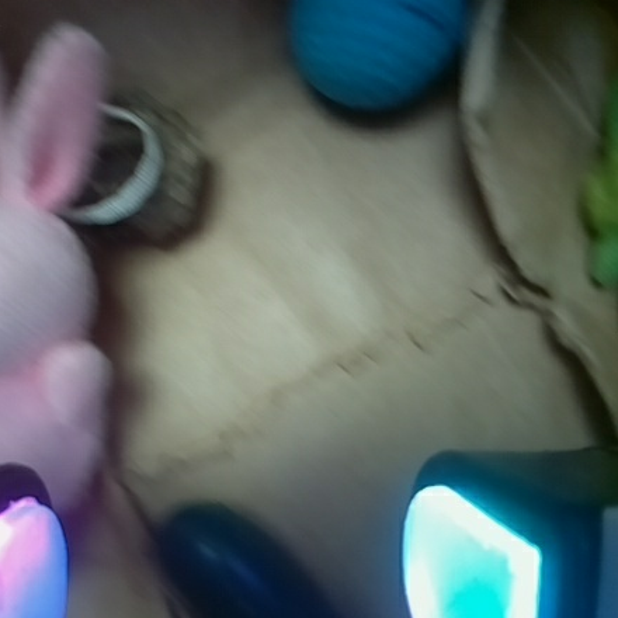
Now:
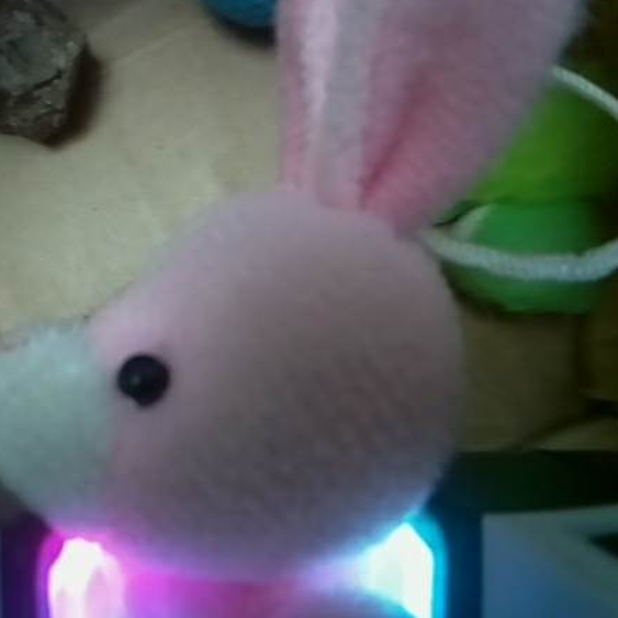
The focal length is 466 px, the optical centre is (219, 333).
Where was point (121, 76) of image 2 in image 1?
[235, 173]
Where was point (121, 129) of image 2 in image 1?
[241, 225]
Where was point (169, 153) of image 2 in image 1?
[296, 242]
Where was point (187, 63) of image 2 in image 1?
[302, 152]
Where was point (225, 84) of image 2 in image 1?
[345, 166]
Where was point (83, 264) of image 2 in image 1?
[215, 374]
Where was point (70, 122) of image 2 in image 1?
[187, 225]
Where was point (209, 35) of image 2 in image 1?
[320, 122]
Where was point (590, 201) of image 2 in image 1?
out of view
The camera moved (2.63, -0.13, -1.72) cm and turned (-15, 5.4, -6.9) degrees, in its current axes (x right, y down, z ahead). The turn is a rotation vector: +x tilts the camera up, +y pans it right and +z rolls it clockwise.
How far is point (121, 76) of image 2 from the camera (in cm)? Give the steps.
Same point in image 1: (235, 173)
Lens distortion: too large to triangulate
Depth: about 12.1 cm
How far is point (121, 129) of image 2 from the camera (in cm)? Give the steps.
Same point in image 1: (241, 225)
Lens distortion: small
Corrected for the turn = (241, 225) rotated by (15, -5.4, 6.9) degrees = (219, 86)
Shift in x = 219 - 121 = 98 px
Pixels from centre = 219 - 219 = 0 px
Depth = (focal length * move right - pixels from centre * move ahead) / shift = (466 * 2.63 - 0 * (-1.72)) / 98 = (1225.58 - 0) / 98 = 1225.58 / 98 = 12.5 cm
